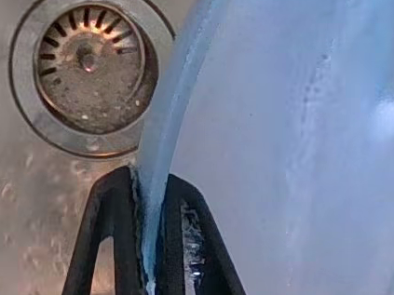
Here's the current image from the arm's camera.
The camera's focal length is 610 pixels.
Q1. Is the drain strainer seen at column 88, row 64 more distant from the camera than 30cm?
a) Yes
b) No
A1. a

Q2. What depth does the camera see the surface at column 84, row 81 at?
a) 60.8cm
b) 26.2cm
c) 39.9cm
A2. c

Q3. Guess how far the surface at column 50, row 218 is from the lens.
a) 79.0cm
b) 161.3cm
c) 38.7cm
A3. c

Q4. How much distance separates the camera from the surface at column 174, row 8?
a) 41.5cm
b) 26.9cm
c) 17.5cm
d) 64.0cm
A4. a

Q5. depth of the surface at column 12, row 91
a) 38.2cm
b) 23.8cm
A5. a

